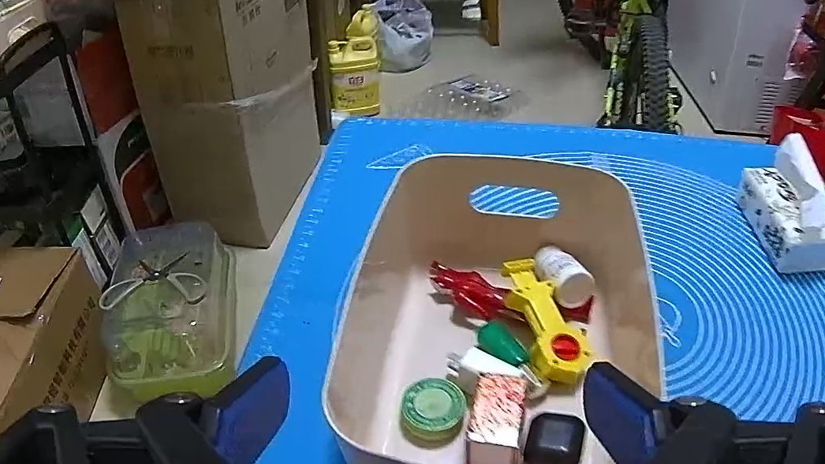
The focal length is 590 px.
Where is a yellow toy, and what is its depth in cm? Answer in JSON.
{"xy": [538, 318], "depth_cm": 48.2}
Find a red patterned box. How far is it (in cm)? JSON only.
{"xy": [496, 420], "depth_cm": 38.7}
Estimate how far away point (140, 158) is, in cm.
118.4
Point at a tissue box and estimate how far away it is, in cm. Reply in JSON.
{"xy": [794, 219], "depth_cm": 55.9}
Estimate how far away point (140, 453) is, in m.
0.086
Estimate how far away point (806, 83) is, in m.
1.380
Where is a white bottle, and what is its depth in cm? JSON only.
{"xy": [565, 267], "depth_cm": 51.5}
